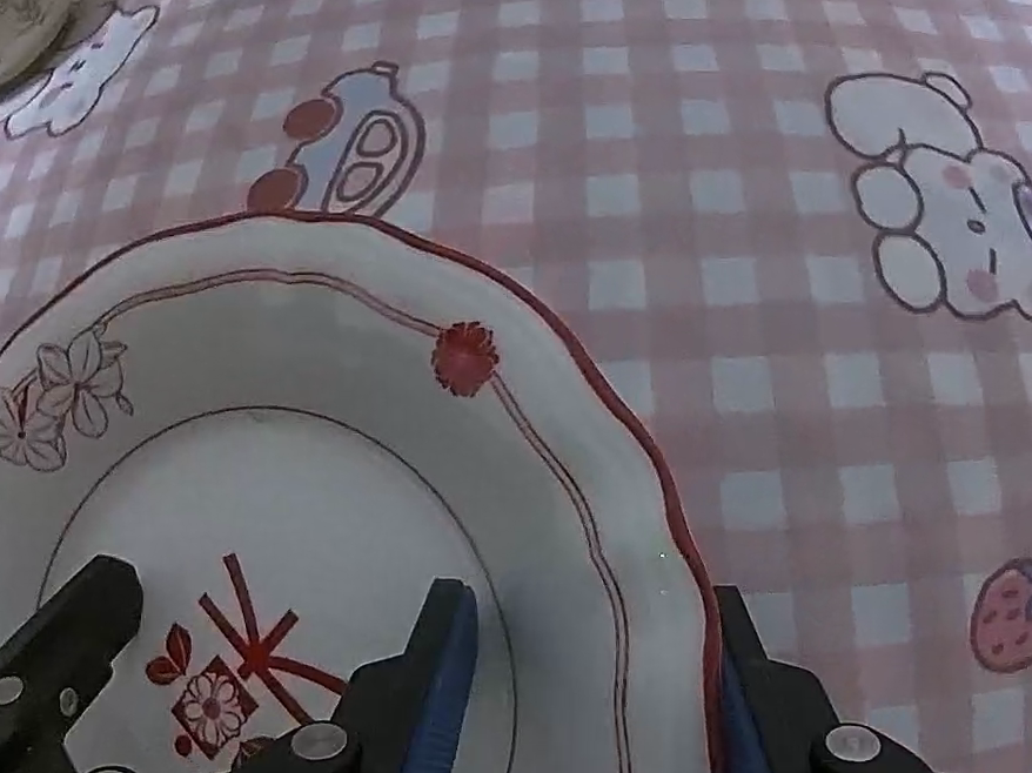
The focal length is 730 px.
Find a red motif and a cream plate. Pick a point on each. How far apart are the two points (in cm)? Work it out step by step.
Red motif: pixel (467, 356), depth ≈ 11.9 cm
Cream plate: pixel (303, 419), depth ≈ 13.6 cm
Gap in the image plane ≈ 3.7 cm
Depth gap = 13.6 - 11.9 = 1.7 cm
Straight-line distance = √(gap in the image plane² + depth gap²) = √(3.7² + 1.7²) = 4.1 cm
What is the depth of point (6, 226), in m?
0.18
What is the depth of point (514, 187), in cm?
16.6
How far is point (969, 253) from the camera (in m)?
0.15
